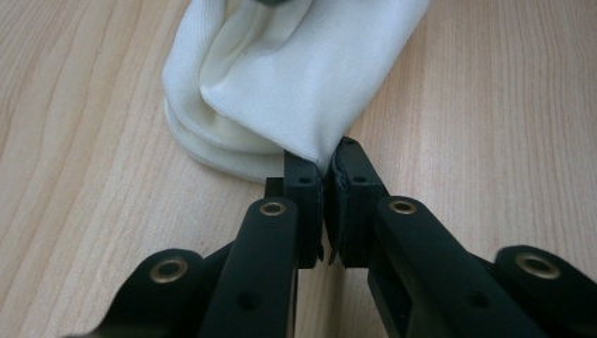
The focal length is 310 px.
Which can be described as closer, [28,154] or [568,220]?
[568,220]

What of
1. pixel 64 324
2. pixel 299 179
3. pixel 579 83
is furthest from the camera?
pixel 579 83

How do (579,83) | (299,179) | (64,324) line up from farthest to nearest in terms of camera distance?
(579,83)
(64,324)
(299,179)

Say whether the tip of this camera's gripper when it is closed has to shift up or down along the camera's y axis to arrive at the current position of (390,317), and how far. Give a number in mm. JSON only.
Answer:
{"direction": "down", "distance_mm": 31}

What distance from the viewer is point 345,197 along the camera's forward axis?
77 mm

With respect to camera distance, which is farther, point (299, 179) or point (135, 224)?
point (135, 224)

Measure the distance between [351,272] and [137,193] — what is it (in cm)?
8.4

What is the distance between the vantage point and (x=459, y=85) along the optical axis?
0.415 feet

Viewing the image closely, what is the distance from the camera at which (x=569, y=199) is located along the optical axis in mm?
105

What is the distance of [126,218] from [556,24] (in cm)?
19.9

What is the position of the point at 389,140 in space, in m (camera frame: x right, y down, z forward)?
(0.035, -0.011, 0.119)

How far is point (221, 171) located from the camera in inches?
4.58

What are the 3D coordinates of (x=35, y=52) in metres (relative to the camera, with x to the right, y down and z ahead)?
(-0.130, -0.058, 0.150)

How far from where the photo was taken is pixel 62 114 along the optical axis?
134 mm

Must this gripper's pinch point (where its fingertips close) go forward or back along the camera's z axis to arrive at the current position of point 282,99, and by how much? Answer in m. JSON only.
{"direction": "back", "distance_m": 0.025}

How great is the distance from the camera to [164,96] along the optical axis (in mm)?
134

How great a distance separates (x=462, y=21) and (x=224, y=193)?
5.18 inches

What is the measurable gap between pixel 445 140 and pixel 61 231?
149 mm

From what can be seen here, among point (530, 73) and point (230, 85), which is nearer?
point (230, 85)

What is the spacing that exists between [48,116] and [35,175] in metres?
0.029

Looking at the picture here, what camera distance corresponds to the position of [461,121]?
120mm

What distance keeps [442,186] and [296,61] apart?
68 mm

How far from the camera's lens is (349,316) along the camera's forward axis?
9.5cm

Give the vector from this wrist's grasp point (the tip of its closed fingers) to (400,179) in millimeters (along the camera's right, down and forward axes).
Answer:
(27, 2, 0)

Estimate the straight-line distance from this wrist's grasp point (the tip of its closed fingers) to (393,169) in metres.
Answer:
0.026

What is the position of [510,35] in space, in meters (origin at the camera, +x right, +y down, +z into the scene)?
(0.094, -0.059, 0.135)

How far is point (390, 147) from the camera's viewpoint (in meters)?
0.117
